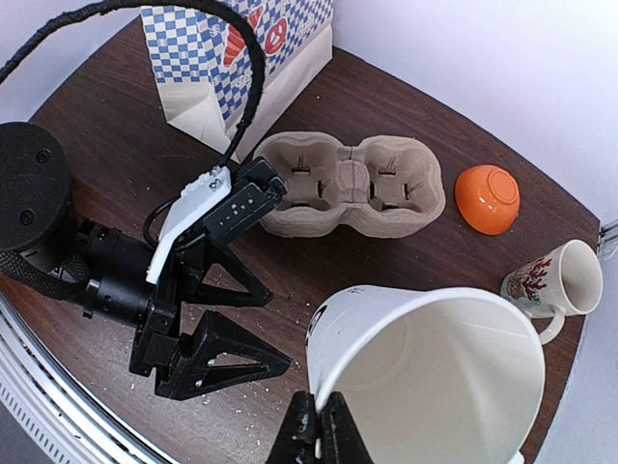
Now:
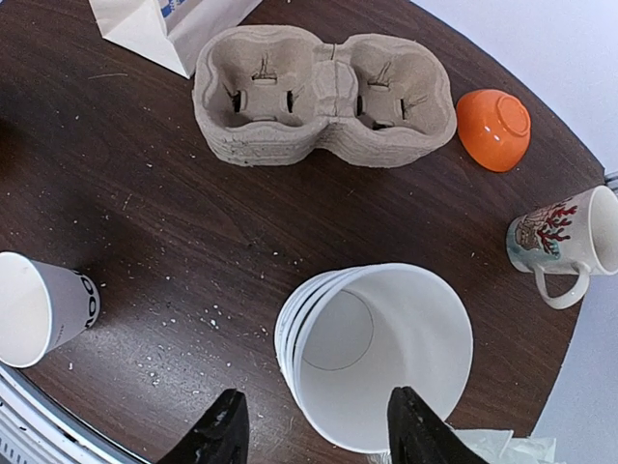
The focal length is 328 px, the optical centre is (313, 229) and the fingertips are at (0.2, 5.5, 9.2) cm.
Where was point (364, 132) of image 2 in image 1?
[373, 214]
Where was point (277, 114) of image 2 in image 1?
[310, 199]
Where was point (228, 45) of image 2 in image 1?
[274, 147]
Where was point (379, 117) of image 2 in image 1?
[387, 199]
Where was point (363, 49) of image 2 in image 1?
[374, 148]
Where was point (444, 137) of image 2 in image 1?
[434, 214]
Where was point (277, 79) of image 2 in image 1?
[310, 171]
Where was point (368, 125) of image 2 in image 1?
[377, 207]
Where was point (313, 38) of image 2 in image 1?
[336, 142]
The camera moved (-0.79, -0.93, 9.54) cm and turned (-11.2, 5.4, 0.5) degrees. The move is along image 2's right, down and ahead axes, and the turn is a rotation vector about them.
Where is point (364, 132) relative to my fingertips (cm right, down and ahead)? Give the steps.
Match in image 1: (373, 214)
Lens distortion: small
With the camera's turn undone = (373, 214) rotated by (11.2, -5.4, -0.5) degrees = (342, 148)
Parallax in x = 342 - 364 = -22 px
Pixels from centre = 342 - 313 = 29 px
Depth = (focal length · move right - pixels from centre · move ahead) / parallax = (328 · (-0.79) - 29 · 9.54) / (-22) = (-259.12 - 276.66) / (-22) = -535.78 / (-22) = 24.4 cm
Right of the camera ≈ 3.9 cm
Down from the camera ≈ -7.4 cm
From the fingertips = (right, down, depth) - fingertips = (3.9, -7.4, 24.4) - (0.2, 5.5, 9.2) = (3.7, -12.9, 15.2) cm
If I closed now, would that point be between the fingertips? no
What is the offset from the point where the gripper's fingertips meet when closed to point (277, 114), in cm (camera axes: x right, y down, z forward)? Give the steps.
Match in image 1: (310, 199)
Lens distortion: too large to triangulate
Depth by eye ≈ 26.7 cm
Right of the camera ≈ -3.1 cm
Down from the camera ≈ -9.8 cm
From the fingertips = (right, down, depth) - fingertips = (-3.1, -9.8, 26.7) - (0.2, 5.5, 9.2) = (-3.3, -15.3, 17.5) cm
If I closed now, would that point be between the fingertips? no
